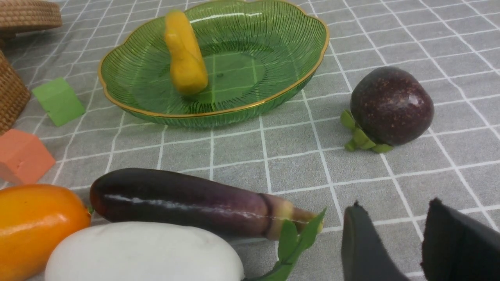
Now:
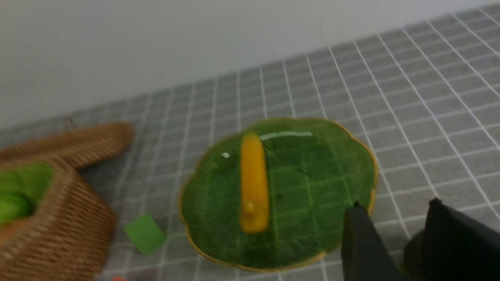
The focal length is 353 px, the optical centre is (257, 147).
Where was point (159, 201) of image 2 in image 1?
[82, 80]
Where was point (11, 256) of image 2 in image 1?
out of view
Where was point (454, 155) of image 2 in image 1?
[412, 41]
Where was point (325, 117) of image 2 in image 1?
hidden
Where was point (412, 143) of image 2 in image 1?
[369, 32]
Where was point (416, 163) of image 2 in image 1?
[372, 48]
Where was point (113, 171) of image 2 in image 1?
[33, 58]
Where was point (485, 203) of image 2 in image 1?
[443, 77]
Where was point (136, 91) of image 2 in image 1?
out of view
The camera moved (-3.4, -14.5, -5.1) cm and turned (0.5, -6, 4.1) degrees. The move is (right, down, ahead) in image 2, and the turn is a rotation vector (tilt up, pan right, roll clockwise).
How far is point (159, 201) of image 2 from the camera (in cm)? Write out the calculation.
In image 1: (82, 80)
Lens distortion: small
Corrected for the turn = (82, 80) rotated by (-0.5, 6, -4.1) degrees = (122, 97)
Shift in y = 97 - 201 = -104 px
Pixels from centre = 97 - 147 = -50 px
Depth = (focal length · move down - pixels from centre · move ahead) / shift = (353 · (-14.5) - (-50) · (-5.1)) / (-104) = (-5118.5 - 255) / (-104) = -5373.5 / (-104) = 51.7 cm
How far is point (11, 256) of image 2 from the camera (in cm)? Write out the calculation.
In image 1: out of view, so can't triangulate
Depth by eye ≈ 35.1 cm
